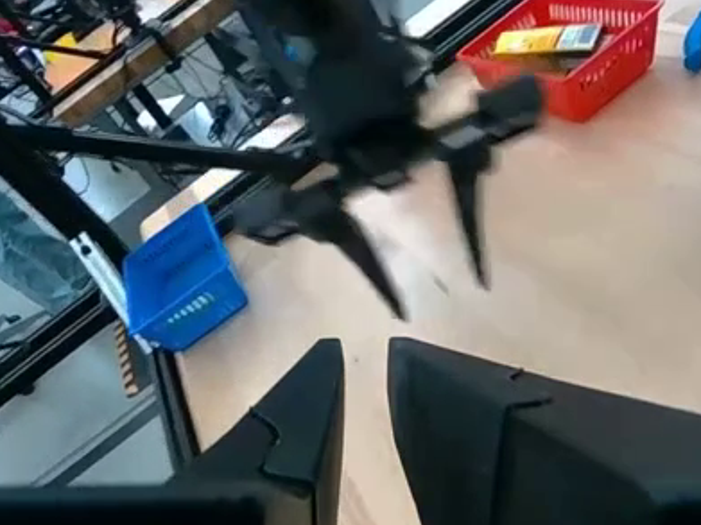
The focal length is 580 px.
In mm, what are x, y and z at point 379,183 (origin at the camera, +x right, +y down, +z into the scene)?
(16, -46, 341)

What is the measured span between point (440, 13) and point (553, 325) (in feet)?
1.823

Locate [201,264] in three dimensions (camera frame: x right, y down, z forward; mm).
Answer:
(-167, 2, 643)

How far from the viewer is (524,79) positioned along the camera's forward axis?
0.305 metres

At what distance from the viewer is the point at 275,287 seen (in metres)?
0.569

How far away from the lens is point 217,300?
548 millimetres

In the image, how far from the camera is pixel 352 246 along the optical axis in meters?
0.338

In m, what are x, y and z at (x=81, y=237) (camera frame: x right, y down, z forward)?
(-0.290, -0.027, 0.610)

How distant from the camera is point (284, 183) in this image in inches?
27.09

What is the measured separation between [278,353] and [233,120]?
246.2 cm

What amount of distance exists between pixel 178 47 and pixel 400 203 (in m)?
1.416

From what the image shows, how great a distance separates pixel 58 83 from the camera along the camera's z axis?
1794mm

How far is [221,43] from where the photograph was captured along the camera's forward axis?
2.798m

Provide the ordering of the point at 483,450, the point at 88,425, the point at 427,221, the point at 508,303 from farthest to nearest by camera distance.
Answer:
the point at 88,425, the point at 427,221, the point at 508,303, the point at 483,450

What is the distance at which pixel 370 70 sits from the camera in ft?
0.990

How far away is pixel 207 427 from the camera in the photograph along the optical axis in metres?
0.481

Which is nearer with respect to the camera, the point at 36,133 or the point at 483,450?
the point at 483,450

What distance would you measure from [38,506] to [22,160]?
620mm

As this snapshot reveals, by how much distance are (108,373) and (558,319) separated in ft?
6.881

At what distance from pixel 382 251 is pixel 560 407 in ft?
1.519

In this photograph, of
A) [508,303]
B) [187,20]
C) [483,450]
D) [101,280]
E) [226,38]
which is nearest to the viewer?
[483,450]

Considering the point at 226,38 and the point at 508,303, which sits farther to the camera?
the point at 226,38

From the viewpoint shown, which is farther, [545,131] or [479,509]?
[545,131]
